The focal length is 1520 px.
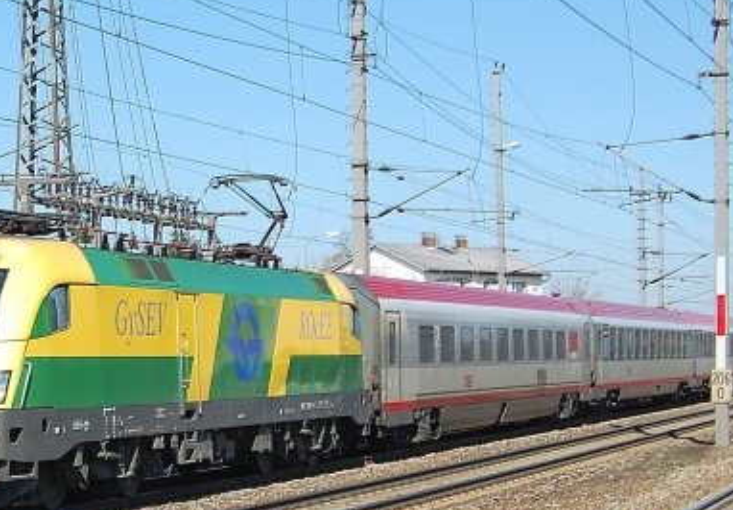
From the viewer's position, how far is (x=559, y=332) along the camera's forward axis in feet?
128

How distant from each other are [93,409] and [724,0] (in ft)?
60.7

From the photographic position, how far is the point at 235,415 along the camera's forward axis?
22014 mm

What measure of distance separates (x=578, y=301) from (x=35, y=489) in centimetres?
2500

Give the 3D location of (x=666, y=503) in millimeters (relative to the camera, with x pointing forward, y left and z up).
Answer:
(21588, -4164, -3467)

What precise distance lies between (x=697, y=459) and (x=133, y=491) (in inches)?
513

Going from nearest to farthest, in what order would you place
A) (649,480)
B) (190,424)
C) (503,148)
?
1. (190,424)
2. (649,480)
3. (503,148)

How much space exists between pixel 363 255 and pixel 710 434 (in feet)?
35.5

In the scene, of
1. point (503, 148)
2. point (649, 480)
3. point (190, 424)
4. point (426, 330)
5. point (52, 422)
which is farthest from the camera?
point (503, 148)

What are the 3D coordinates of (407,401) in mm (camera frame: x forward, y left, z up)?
(29579, -791, -2848)

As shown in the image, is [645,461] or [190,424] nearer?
[190,424]

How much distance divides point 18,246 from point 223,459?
20.2 feet

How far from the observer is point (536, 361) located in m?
37.4

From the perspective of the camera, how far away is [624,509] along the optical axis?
68.7 feet

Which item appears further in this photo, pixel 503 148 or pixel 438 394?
pixel 503 148

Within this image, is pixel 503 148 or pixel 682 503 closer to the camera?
pixel 682 503

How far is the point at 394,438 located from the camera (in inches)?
1204

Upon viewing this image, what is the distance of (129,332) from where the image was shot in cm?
1907

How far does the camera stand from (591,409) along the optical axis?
4409 cm

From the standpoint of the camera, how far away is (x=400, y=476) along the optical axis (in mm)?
23988

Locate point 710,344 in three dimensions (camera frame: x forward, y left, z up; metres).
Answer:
(57.13, -12.58, -3.29)

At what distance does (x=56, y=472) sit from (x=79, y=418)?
1110 millimetres

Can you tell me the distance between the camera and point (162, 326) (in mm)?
19932
